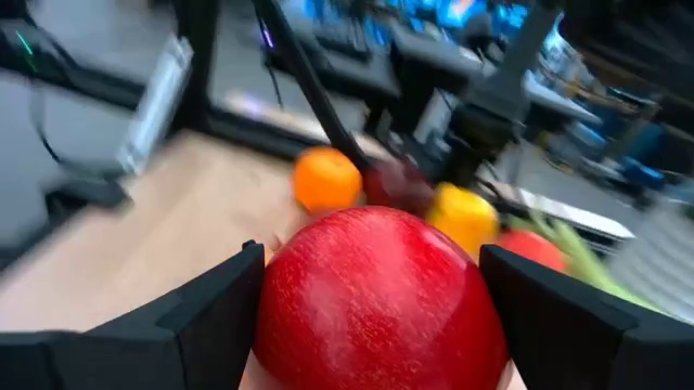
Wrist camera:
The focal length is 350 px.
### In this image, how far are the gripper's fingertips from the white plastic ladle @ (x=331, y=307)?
Not in view

